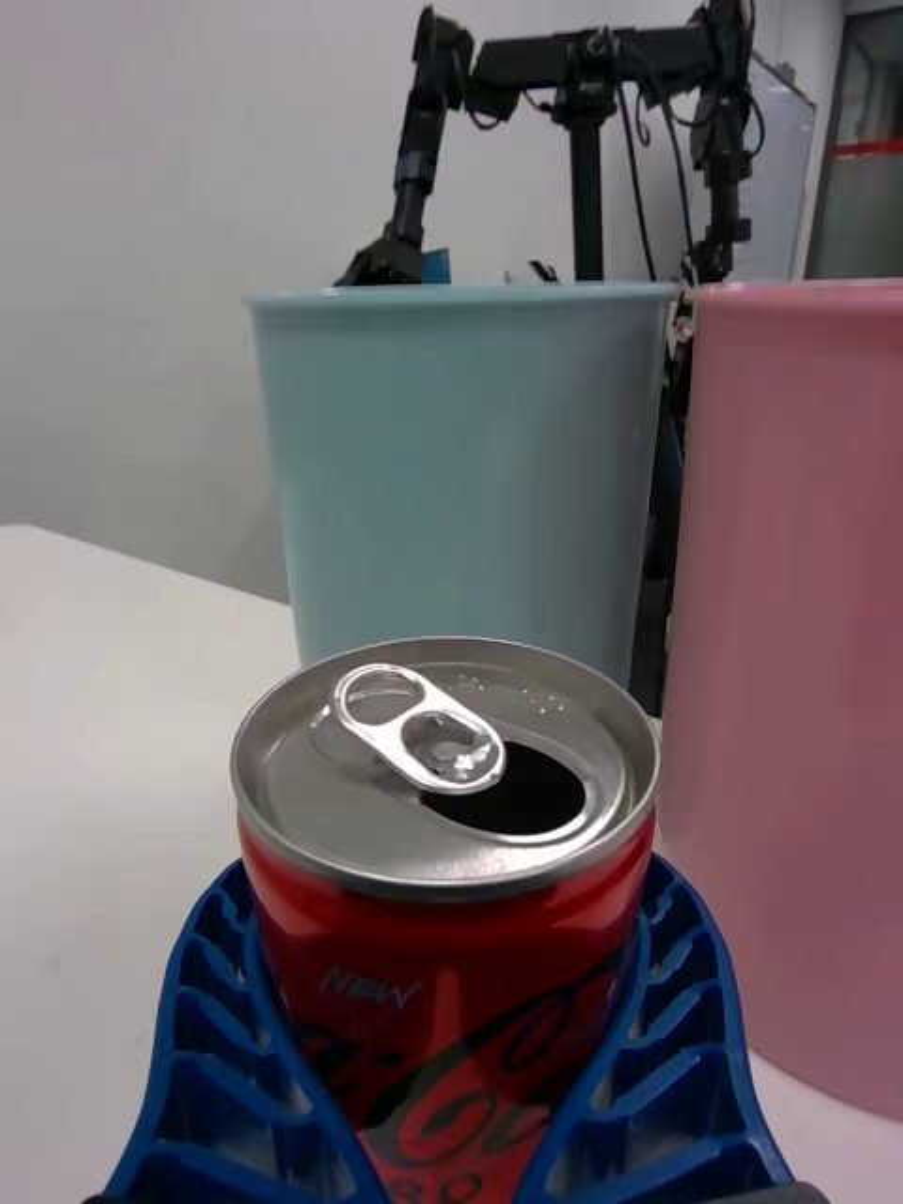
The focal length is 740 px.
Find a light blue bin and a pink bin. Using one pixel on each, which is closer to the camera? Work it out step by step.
Light blue bin: pixel (503, 461), depth ≈ 23.4 cm
Pink bin: pixel (781, 779), depth ≈ 19.5 cm
Compare the depths: 19.5 < 23.4
Closer to the camera: pink bin
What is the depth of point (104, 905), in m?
0.294
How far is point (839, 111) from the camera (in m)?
5.612
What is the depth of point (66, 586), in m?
0.603
